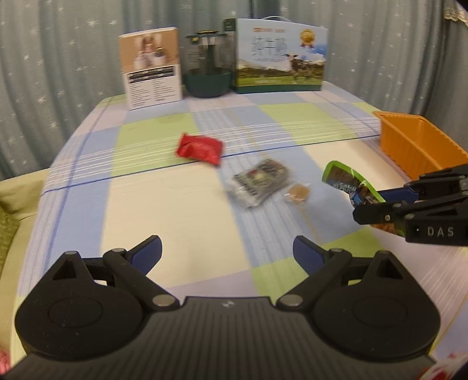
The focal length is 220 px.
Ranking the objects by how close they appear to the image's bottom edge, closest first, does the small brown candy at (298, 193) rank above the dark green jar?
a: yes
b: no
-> a
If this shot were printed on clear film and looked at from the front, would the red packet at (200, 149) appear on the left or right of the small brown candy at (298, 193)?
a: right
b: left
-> b
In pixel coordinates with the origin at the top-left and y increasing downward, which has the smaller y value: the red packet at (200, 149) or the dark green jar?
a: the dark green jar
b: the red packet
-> a
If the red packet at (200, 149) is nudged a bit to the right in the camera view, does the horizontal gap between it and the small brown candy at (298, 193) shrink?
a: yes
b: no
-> a
